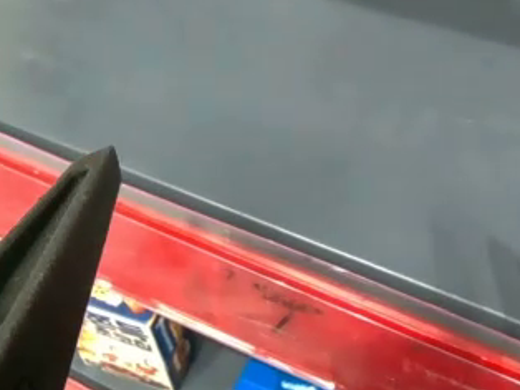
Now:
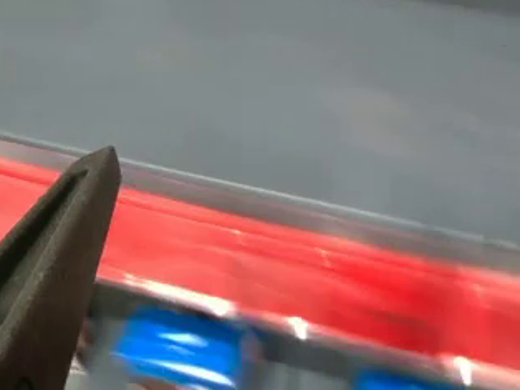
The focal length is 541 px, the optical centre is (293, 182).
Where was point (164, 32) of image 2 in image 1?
[398, 110]
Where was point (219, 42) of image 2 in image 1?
[459, 130]
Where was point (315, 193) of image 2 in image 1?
out of view
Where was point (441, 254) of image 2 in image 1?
out of view
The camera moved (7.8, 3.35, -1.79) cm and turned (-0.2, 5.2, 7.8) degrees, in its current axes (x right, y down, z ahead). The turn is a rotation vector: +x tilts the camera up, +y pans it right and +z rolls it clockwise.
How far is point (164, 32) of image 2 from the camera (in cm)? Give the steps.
In image 1: (398, 110)
Lens distortion: small
With the camera's turn undone = (398, 110) rotated by (0.2, -5.2, -7.8) degrees = (337, 99)
Disparity in x = 337 − 164 = 173 px
Pixels from centre = 337 − 293 = 44 px
Depth = (focal length × move right − pixels from centre × move ahead) ÷ disparity = (541 × 7.8 − 44 × (-1.79)) ÷ 173 = (4219.8 − (-78.76)) ÷ 173 = 4298.56 ÷ 173 = 24.8 cm
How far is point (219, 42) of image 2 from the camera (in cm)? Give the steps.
In image 1: (459, 130)
Lens distortion: small
With the camera's turn undone = (459, 130) rotated by (0.2, -5.2, -7.8) degrees = (398, 111)
Disparity in x = 398 − 219 = 179 px
Pixels from centre = 398 − 293 = 105 px
Depth = (focal length × move right − pixels from centre × move ahead) ÷ disparity = (541 × 7.8 − 105 × (-1.79)) ÷ 179 = (4219.8 − (-187.95)) ÷ 179 = 4407.75 ÷ 179 = 24.6 cm
